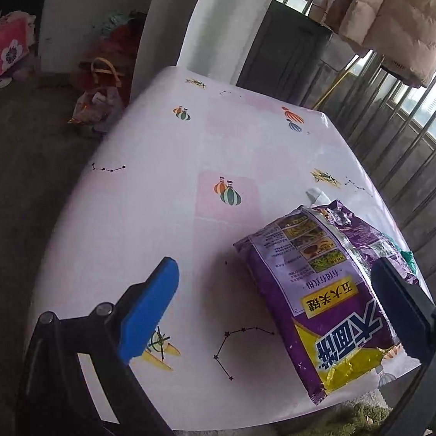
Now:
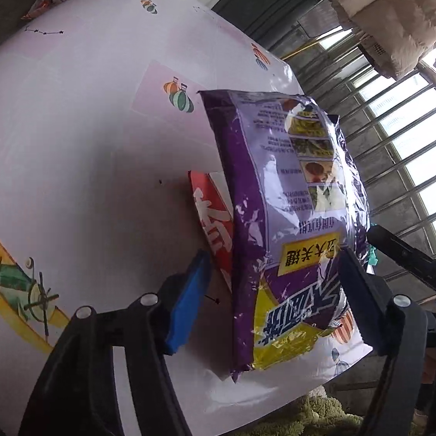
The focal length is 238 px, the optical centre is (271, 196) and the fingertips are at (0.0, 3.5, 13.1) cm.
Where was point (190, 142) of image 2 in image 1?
[243, 229]
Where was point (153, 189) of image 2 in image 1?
[222, 269]
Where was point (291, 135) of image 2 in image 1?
[291, 239]
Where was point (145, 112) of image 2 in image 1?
[206, 216]
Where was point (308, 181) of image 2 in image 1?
[307, 258]
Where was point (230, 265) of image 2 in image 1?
[272, 319]
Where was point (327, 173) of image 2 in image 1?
[320, 247]
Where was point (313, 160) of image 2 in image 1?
[309, 245]
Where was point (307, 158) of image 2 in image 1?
[304, 246]
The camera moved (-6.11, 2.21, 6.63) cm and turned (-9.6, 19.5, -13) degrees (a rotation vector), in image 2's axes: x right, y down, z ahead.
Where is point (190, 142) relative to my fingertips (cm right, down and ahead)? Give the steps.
Same point in image 1: (243, 229)
Lens distortion: too large to triangulate
Estimated depth ≈ 20.1 cm
Right of the camera ≈ -7.3 cm
Down from the camera ≈ -4.8 cm
Offset = (right, down, depth) - fingertips = (-7.3, -4.8, 20.1) - (0.0, 3.5, 13.1) = (-7.3, -8.3, 7.0) cm
Would the fingertips close on that exact spot? no
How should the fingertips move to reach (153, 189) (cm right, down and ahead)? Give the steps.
Same point in image 1: (222, 269)
Lens distortion: too large to triangulate
Estimated depth ≈ 15.1 cm
Right of the camera ≈ -8.2 cm
Down from the camera ≈ -0.5 cm
Offset = (right, down, depth) - fingertips = (-8.2, -0.5, 15.1) - (0.0, 3.5, 13.1) = (-8.2, -4.0, 2.0) cm
Would the fingertips close on that exact spot? no
